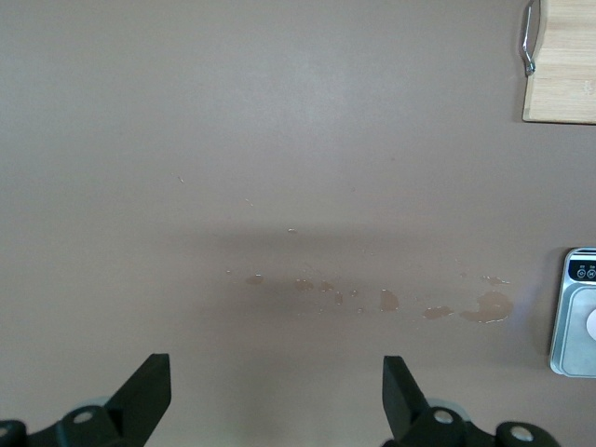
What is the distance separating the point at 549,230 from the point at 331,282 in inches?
13.19

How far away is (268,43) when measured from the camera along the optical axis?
49.2 centimetres

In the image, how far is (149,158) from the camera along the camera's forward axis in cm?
52.6

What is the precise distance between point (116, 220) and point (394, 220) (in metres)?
0.418

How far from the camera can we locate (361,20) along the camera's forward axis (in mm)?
484

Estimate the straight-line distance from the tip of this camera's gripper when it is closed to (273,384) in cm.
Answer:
47.3

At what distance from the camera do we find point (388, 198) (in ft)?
1.741

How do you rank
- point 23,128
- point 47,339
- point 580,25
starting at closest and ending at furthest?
point 580,25 < point 23,128 < point 47,339

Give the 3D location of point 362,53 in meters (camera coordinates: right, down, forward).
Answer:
(0.085, -0.239, 0.493)

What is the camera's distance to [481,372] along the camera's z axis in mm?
582

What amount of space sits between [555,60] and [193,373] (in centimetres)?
70.6

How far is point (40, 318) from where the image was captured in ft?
1.898

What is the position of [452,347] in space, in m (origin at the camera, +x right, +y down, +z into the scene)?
(0.242, 0.193, 0.575)

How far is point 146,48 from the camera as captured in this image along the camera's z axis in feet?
1.628

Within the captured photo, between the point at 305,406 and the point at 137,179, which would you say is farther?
the point at 305,406

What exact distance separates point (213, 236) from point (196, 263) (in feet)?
0.168

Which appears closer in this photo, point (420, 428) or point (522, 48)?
point (420, 428)

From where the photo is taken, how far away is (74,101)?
512 mm

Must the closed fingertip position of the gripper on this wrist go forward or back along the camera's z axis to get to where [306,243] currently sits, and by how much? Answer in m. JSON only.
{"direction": "forward", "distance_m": 0.382}

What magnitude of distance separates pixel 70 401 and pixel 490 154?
781 mm

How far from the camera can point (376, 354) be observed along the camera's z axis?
0.579 m

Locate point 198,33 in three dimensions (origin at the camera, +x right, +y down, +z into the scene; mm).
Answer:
(-140, -267, 491)

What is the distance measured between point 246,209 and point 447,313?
352 mm

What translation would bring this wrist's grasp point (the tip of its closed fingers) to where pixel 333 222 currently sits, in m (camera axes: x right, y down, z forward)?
(0.059, -0.070, 0.375)

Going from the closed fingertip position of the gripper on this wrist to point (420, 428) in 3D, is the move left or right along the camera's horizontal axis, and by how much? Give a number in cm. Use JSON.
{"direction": "right", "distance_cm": 4.4}

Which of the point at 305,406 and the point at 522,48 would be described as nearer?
the point at 522,48

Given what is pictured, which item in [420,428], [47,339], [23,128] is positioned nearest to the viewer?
[420,428]
